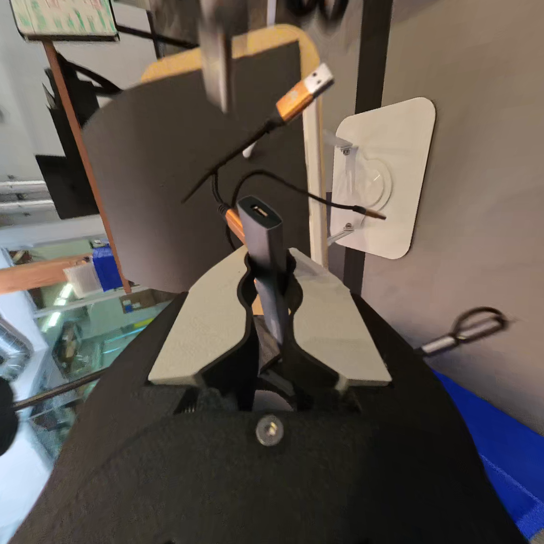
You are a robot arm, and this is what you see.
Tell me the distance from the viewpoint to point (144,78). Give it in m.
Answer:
0.285 m.
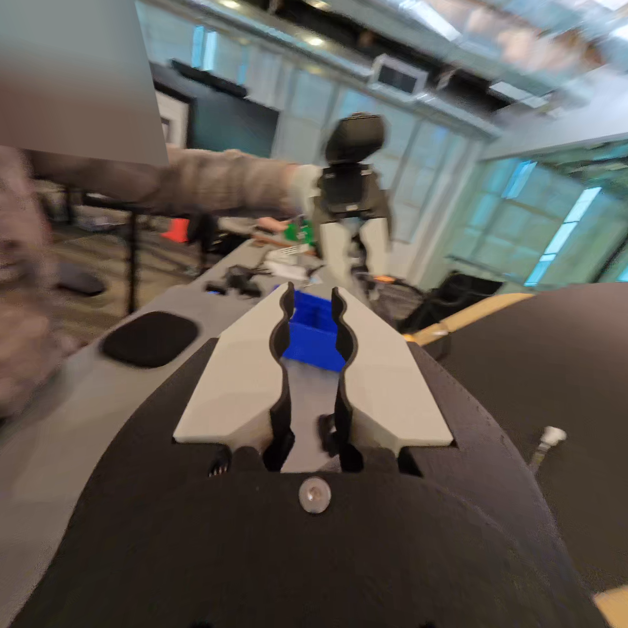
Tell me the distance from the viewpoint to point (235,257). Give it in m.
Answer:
1.416 m.
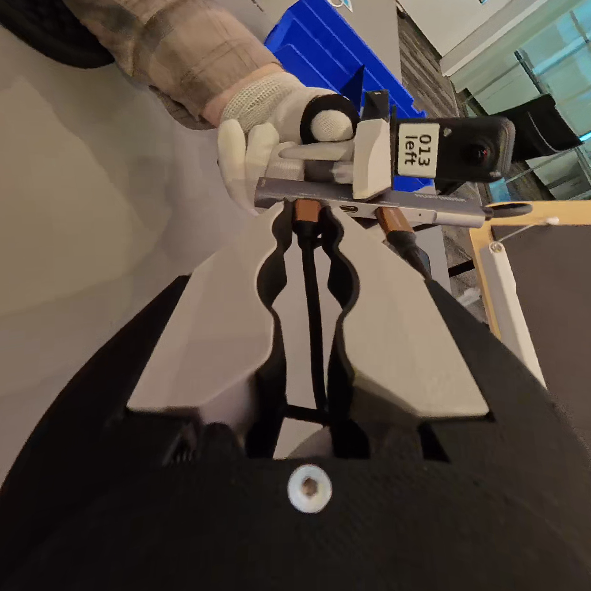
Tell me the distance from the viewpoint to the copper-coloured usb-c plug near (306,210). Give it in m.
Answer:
0.136 m.
